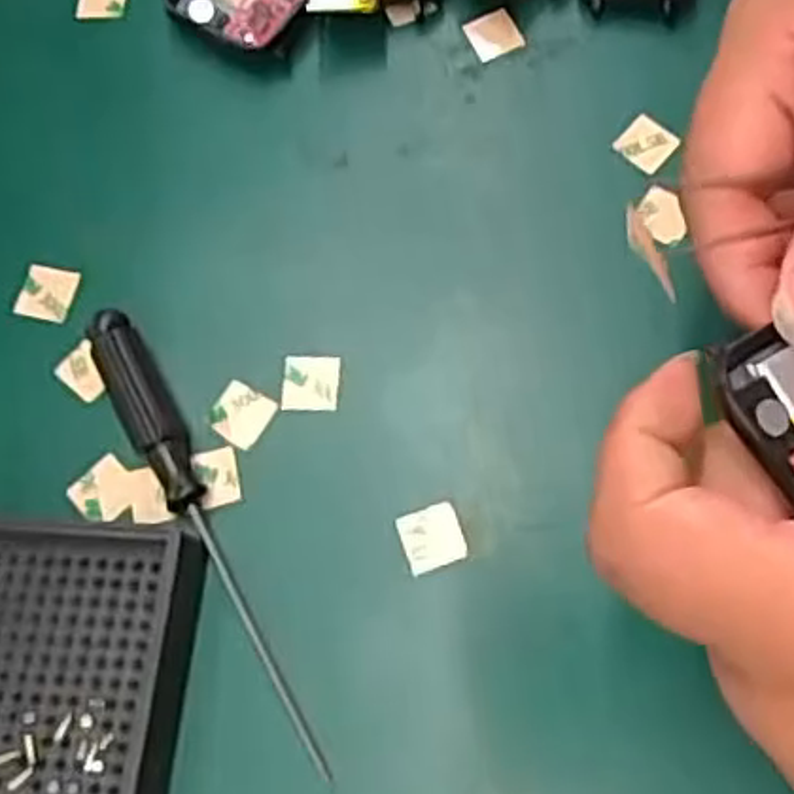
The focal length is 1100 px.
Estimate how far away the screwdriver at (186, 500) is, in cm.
28.4
